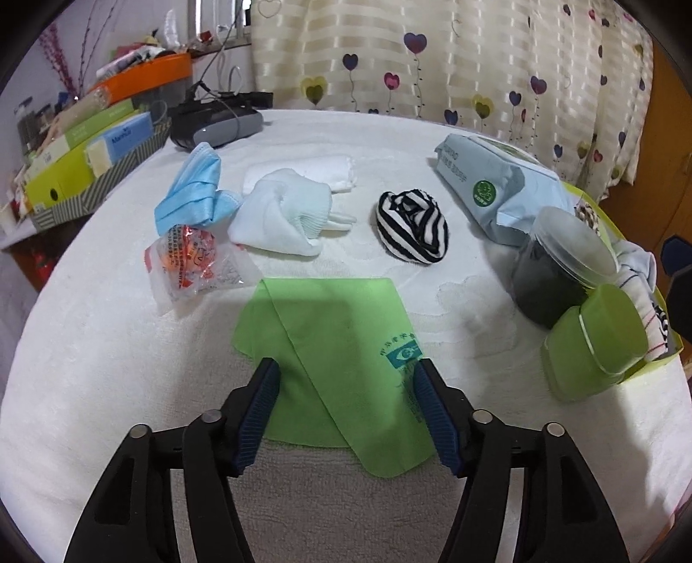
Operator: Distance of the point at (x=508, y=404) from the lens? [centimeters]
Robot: ~11 cm
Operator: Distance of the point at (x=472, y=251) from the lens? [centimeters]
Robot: ~19 cm
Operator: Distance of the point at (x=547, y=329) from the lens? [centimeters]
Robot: ~14 cm
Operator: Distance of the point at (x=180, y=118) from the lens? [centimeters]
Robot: ~26 cm
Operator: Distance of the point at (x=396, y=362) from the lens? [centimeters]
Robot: ~12 cm
